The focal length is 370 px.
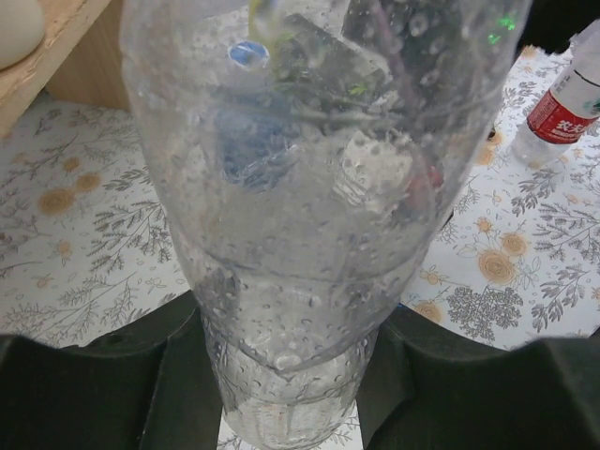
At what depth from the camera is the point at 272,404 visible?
0.331 ft

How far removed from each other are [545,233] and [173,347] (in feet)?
1.59

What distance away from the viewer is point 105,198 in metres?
0.43

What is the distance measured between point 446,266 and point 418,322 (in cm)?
34.6

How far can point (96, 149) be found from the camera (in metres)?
0.47

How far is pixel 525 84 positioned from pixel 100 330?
0.68 m

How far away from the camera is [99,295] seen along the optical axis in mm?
370

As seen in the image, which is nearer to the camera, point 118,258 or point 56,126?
point 118,258

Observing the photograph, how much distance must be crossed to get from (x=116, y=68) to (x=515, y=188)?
52.0cm

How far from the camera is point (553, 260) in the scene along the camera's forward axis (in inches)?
16.44

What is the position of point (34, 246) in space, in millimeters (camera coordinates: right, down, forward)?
(-280, 19, 393)

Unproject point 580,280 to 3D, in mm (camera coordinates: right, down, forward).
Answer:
(322, 59, 406)

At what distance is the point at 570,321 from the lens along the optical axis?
15.01 inches

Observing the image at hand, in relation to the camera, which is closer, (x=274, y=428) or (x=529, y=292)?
(x=274, y=428)

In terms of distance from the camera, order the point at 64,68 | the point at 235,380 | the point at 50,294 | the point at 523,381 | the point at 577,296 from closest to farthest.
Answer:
the point at 523,381 < the point at 235,380 < the point at 50,294 < the point at 577,296 < the point at 64,68

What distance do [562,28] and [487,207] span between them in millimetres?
275

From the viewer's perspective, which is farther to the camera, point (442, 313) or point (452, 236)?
point (452, 236)

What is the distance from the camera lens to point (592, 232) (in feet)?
1.44

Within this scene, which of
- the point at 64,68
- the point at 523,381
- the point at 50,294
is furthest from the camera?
the point at 64,68

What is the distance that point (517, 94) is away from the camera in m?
0.56

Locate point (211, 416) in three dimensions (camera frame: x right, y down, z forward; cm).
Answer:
(-2.5, 5.8, 11.2)

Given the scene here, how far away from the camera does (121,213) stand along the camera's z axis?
41.9 centimetres

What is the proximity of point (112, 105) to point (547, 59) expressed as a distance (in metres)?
0.69
